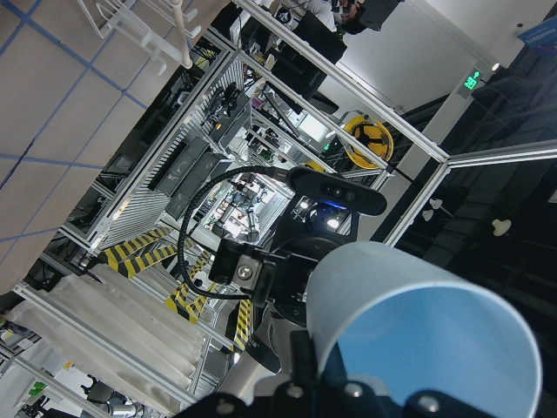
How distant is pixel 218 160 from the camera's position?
2137 mm

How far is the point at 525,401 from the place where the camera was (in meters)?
0.132

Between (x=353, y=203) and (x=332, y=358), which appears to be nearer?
(x=332, y=358)

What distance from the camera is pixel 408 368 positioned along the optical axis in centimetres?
18.7

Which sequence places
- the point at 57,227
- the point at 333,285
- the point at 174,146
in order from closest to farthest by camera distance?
1. the point at 333,285
2. the point at 57,227
3. the point at 174,146

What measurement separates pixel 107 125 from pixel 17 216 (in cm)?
32.6

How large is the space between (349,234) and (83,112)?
847mm

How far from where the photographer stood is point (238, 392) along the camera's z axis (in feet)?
1.763

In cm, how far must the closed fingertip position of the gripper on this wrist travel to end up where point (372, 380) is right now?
3.7

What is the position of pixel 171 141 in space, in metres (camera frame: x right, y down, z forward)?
(-0.508, -0.322, 1.883)

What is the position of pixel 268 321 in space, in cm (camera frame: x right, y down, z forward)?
(-1.7, 15.0, 54.5)

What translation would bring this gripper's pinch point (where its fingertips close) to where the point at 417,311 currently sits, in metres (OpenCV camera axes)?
(0.054, -0.009, 0.035)

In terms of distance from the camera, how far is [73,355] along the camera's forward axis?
7.295 feet

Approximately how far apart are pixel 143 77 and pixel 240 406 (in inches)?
45.44

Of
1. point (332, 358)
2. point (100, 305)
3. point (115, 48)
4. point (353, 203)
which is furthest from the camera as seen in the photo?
point (100, 305)

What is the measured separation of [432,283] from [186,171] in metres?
1.974

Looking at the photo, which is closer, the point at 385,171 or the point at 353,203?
the point at 353,203

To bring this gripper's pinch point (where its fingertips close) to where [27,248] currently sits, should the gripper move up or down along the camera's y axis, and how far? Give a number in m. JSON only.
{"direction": "down", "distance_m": 0.055}

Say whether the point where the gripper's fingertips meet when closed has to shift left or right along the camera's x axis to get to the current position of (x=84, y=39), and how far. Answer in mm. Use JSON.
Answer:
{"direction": "left", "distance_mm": 386}

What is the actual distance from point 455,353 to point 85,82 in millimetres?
925

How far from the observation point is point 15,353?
1992 millimetres

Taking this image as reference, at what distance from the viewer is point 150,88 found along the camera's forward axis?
1213 millimetres

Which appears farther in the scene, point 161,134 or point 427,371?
point 161,134

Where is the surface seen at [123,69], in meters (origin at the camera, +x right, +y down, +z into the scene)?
(-0.384, -0.345, 0.983)

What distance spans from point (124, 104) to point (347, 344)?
43.17 inches

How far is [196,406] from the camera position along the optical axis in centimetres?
10.6

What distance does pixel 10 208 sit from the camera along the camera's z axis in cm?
93.7
